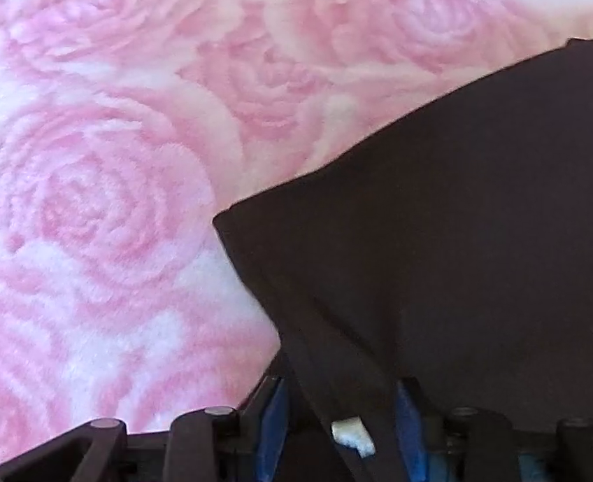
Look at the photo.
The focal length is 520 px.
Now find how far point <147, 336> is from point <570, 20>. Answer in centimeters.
24.9
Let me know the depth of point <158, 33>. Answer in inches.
9.8
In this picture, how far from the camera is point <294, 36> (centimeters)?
23.6
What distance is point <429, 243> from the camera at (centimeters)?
18.0
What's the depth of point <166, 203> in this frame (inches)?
8.6
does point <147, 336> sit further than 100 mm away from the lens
yes
